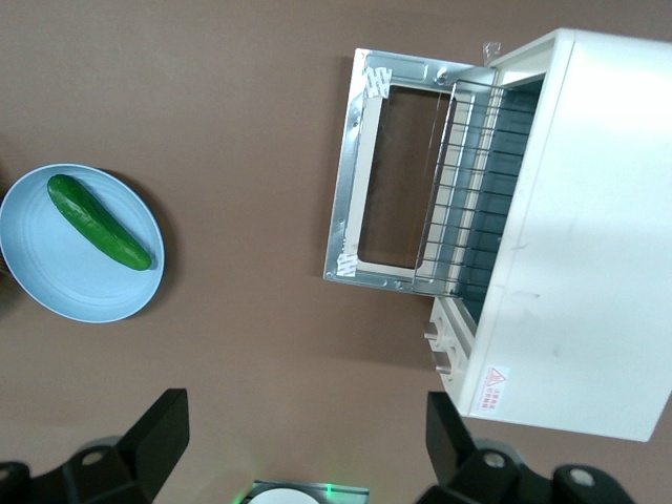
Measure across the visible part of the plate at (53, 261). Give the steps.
Actual size ≈ 22.5 cm
Edges: (19, 180), (143, 304)
Size in pixels = √((143 - 19)² + (304 - 180)²) = 175 px
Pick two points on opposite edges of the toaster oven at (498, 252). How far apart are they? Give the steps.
Actual size ≈ 38.6 cm
Edges: (498, 58), (498, 419)
Size in pixels = 419 - 58 = 361 px
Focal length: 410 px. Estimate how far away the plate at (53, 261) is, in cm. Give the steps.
Distance = focal length × actual size / size in pixels = 410 × 22.5 / 175 = 52.7 cm
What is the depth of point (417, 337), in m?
0.611
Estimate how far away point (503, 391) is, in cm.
39.5
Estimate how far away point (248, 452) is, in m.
0.677
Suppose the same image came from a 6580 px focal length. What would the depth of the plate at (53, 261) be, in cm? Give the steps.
Distance = focal length × actual size / size in pixels = 6580 × 22.5 / 175 = 846.0 cm
